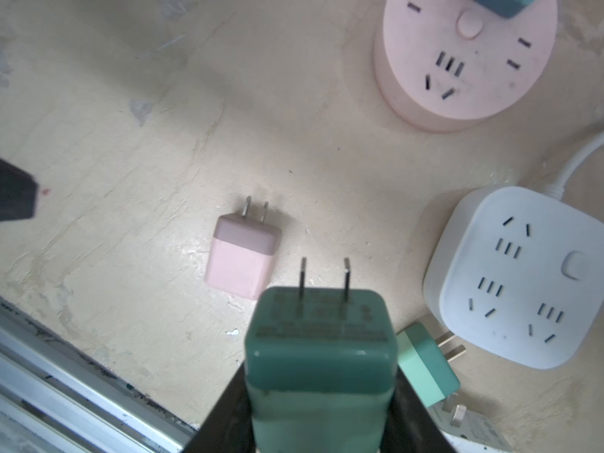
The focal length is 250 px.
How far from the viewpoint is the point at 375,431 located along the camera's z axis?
0.231 ft

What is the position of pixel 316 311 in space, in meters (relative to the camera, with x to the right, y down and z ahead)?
(0.004, 0.023, 0.074)

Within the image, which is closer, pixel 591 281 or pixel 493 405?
pixel 591 281

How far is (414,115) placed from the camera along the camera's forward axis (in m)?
0.161

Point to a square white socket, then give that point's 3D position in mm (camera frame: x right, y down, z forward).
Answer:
(523, 278), at (138, 30, 151)

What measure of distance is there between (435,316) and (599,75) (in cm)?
19.2

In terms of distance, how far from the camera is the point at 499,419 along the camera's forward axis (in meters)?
0.192

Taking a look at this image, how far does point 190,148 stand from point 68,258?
4.91 inches

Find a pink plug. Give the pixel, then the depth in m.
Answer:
(241,259), 0.168 m

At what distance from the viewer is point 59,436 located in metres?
0.223

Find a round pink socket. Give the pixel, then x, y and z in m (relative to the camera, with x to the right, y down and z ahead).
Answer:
(465,67), at (0.096, -0.087, 0.143)

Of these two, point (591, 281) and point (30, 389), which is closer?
point (591, 281)

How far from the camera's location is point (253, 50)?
0.181m

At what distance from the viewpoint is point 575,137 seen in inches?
6.58

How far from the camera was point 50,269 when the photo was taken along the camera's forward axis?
20.9cm

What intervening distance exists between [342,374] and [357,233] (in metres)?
0.131

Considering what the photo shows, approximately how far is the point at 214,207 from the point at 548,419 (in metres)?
0.299

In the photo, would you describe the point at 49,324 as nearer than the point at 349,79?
No

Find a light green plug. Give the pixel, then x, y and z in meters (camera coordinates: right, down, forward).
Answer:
[425, 364], at (0.081, 0.085, 0.164)

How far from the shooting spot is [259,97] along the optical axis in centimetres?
18.3

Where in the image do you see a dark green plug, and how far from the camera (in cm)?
(319,344), 6.4 cm

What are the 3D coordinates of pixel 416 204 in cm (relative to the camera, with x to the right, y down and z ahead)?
(8.4, -1.5, 18.1)
